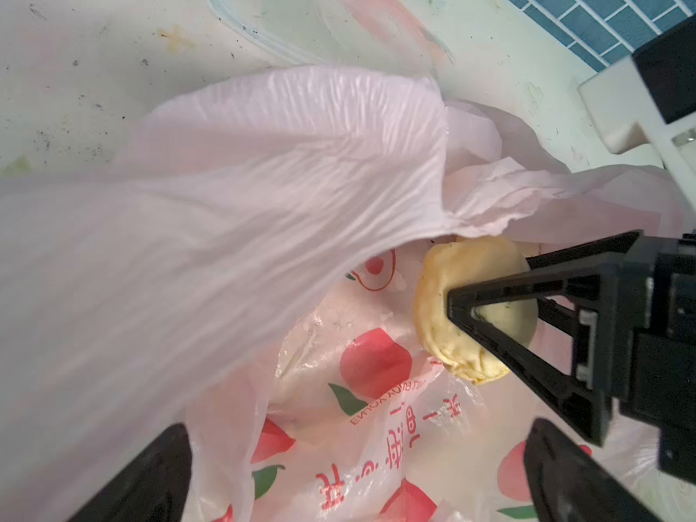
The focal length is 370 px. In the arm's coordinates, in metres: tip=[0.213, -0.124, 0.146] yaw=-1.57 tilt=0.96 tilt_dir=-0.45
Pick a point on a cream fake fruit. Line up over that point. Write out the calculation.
Cream fake fruit: at (442, 329)
Going straight down, the gripper lands at: (218, 405)
Error right in the picture ≈ 0.085 m
Error up in the picture ≈ 0.034 m
Picture right, in the arm's axes = (cos(yaw), sin(yaw)) = (cos(-1.57), sin(-1.57)) = (0.001, -1.000)
Picture up, in the arm's axes = (-sin(yaw), cos(yaw)) = (1.000, 0.001)
Move = error right × picture right + error up × picture up = 0.085 × (0.001, -1.000) + 0.034 × (1.000, 0.001) = (0.034, -0.085) m
Goal = tip + move = (0.213, -0.124) + (0.034, -0.085) = (0.247, -0.209) m
Length of the move = √(0.034² + (-0.085)²) = 0.092 m
Lined up before the move (within 0.02 m)? 0.092 ≥ 0.02, so no
